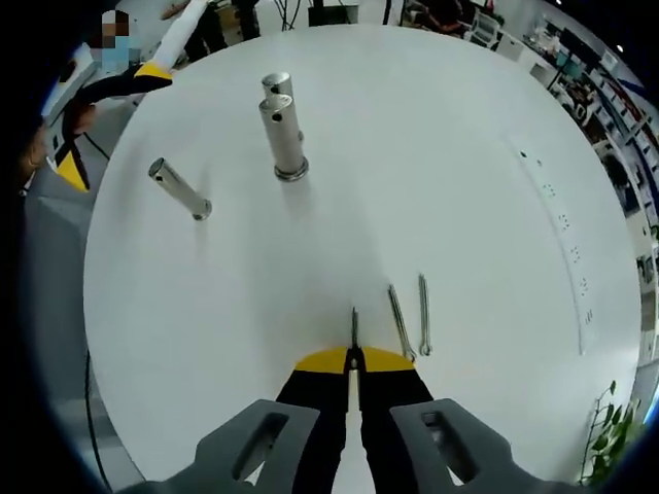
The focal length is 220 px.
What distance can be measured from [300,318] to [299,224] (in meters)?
0.062

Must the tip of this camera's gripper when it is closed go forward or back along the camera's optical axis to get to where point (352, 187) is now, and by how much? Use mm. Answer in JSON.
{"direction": "forward", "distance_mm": 30}

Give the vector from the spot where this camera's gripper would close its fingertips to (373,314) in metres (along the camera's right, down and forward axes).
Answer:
(0.015, -0.023, 0.005)

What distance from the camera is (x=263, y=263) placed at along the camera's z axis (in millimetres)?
137

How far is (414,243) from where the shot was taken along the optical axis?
14.5cm

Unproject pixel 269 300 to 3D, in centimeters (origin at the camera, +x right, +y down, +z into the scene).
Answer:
(-4.6, 3.0, 13.1)

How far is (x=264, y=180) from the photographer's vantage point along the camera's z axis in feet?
0.511

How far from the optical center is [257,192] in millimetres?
152

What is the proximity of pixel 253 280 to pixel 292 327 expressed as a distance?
40 millimetres

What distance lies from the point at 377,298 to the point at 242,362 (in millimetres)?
98

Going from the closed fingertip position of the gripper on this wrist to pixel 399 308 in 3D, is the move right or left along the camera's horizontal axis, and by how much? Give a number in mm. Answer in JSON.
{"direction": "right", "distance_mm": 32}

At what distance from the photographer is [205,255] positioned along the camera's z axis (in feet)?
0.450

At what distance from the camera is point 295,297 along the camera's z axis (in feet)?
0.432

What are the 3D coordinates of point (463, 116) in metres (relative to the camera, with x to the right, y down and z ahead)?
(0.143, -0.159, 0.193)

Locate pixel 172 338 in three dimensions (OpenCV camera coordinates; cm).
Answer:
(-12.8, 6.5, 11.8)

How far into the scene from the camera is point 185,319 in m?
0.123

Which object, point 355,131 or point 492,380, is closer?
point 492,380

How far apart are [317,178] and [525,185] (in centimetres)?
22.0

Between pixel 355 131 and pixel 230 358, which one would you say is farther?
pixel 355 131

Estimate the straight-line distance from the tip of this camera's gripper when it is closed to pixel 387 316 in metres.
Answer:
0.033

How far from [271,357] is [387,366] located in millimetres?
76

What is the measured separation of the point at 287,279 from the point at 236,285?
0.119 ft

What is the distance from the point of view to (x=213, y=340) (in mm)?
121

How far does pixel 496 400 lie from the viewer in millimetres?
111

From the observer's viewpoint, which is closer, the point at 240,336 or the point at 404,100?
the point at 240,336
